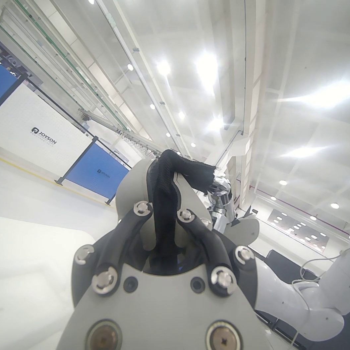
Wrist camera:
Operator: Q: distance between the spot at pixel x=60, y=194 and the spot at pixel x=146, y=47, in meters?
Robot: 3.84
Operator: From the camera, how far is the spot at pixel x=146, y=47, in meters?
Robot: 3.72
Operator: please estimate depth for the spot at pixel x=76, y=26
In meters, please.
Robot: 3.90
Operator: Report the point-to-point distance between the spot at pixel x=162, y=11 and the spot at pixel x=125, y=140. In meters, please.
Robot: 4.25
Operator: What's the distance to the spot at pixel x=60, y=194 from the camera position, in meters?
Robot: 2.56
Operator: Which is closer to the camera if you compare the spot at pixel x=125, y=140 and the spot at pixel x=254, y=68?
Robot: spot at pixel x=254, y=68
